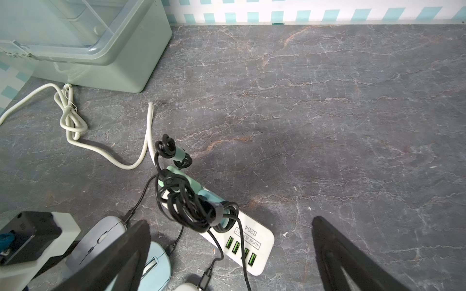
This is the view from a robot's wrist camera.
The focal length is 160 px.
In the end effector's frame, what is the left/right and up/down move toward the white power strip at 259,238? Reply in plain English.
Lining up the fingers on the white power strip at 259,238 means moving them 3.7 cm right and 10.2 cm down.
Relative to my gripper, is the mouse at 109,228 on the left or the right? Reply in plain English.
Relative to the gripper, the mouse at 109,228 is on the left.
would 5.5 cm of forward travel leave the gripper short of the mouse at 109,228
Yes
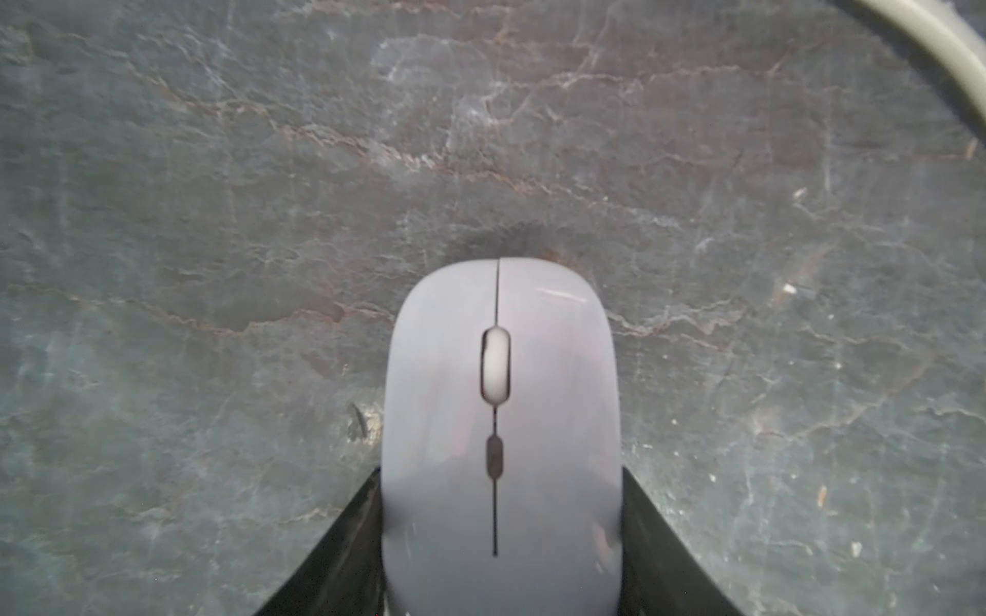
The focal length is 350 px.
In the end effector's frame, what is the left/right and up/down move toward the pale wireless mouse at 501,469? Reply in plain English.
Lining up the fingers on the pale wireless mouse at 501,469 means moving them 0.1 cm right and 2.1 cm up.
